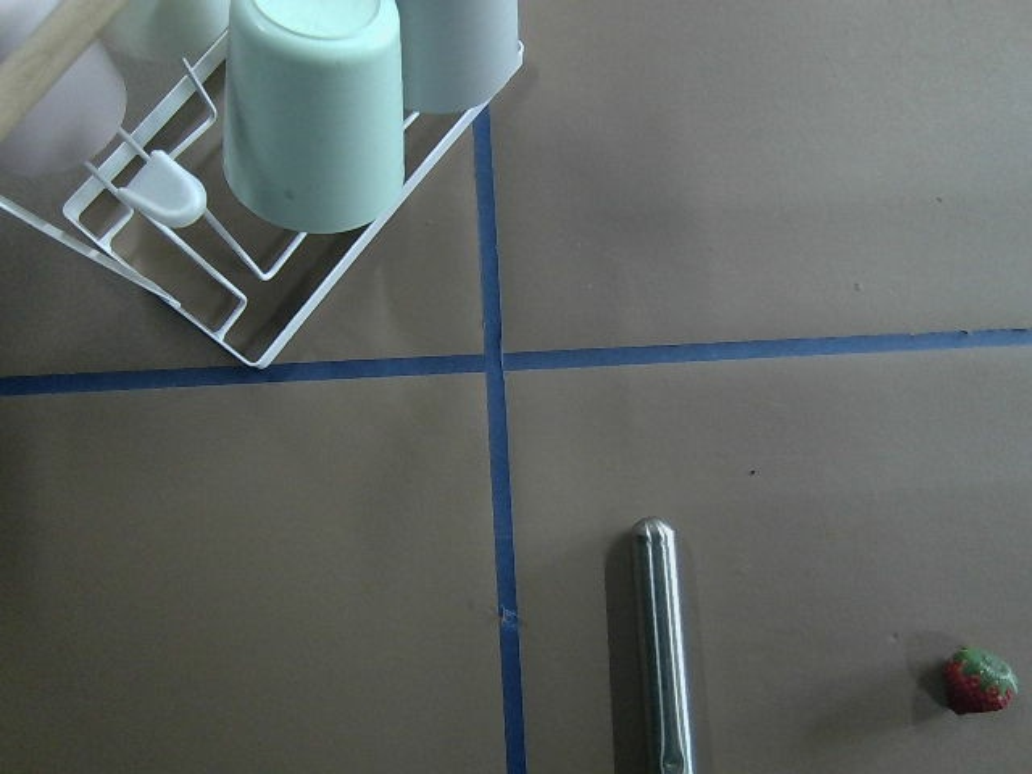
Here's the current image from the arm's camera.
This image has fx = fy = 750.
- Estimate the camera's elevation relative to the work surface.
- The camera is at 0.400 m.
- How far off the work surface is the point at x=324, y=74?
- It's 0.151 m up.
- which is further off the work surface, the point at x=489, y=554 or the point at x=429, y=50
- It's the point at x=429, y=50.
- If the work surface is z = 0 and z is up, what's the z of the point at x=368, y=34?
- Its height is 0.152 m.
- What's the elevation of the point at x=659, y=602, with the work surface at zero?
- Its height is 0.017 m.
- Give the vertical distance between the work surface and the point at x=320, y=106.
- It's 0.141 m up.
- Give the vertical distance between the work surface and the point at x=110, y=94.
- Its height is 0.089 m.
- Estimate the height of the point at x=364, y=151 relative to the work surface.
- Its height is 0.118 m.
